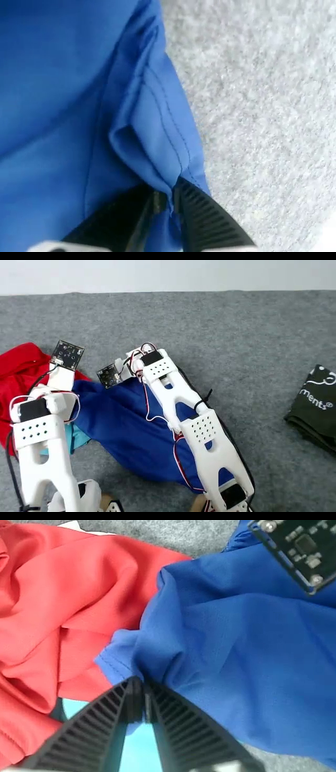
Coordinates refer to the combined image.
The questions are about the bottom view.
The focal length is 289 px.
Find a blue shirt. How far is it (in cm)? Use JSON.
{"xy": [243, 646], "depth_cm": 16.5}
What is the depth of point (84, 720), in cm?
9.9
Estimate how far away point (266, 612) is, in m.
0.166
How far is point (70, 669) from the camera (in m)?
0.165
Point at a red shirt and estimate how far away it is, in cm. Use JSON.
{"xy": [37, 608], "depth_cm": 15.9}
